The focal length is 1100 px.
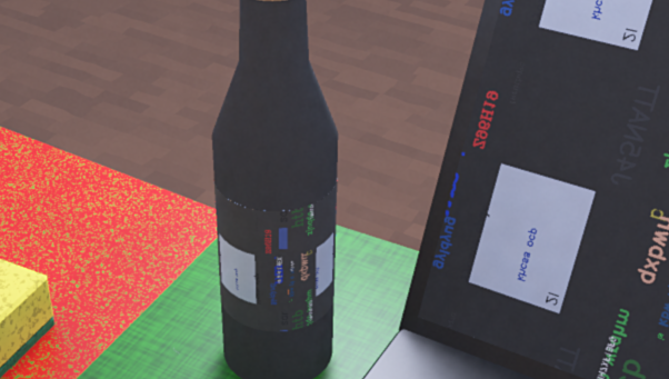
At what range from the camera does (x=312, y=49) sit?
2749 mm

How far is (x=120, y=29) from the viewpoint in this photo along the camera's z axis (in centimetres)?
282.4

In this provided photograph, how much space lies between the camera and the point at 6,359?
578mm

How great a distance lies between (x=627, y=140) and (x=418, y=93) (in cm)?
204.4

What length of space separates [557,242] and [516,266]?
0.025 metres

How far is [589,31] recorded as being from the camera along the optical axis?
54.5 cm

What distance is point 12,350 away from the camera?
1.908 feet

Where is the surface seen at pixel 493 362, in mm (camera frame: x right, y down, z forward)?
(83, 91, 580)

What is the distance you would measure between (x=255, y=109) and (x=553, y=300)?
0.187 metres

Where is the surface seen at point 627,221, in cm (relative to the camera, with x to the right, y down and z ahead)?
(14.2, 1.6, 54.5)

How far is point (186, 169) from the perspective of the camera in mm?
2302

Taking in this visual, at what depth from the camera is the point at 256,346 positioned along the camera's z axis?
22.17 inches

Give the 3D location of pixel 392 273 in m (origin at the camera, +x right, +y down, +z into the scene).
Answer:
(0.035, 0.050, 0.658)

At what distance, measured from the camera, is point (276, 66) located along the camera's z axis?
48.5 cm

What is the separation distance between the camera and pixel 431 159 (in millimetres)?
2350
